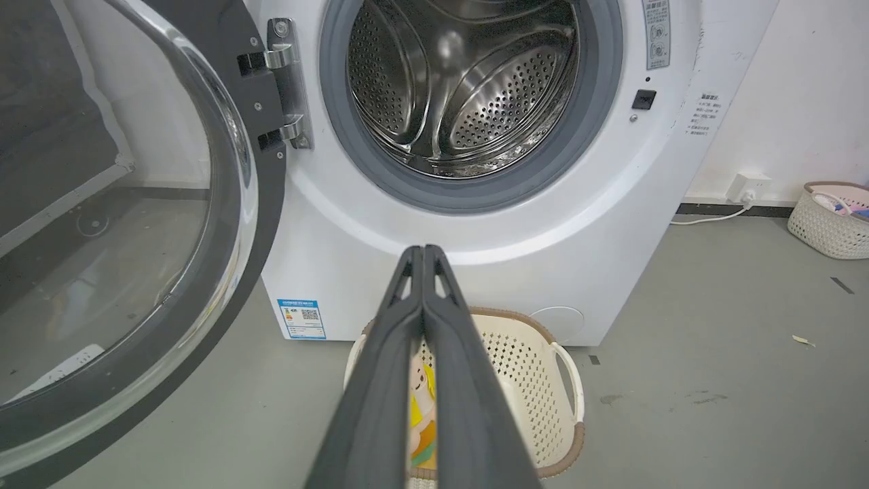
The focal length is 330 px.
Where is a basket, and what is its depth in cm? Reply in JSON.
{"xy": [523, 348], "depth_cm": 54.9}
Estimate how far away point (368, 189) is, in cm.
45.2
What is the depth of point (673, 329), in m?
0.707
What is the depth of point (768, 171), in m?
0.978
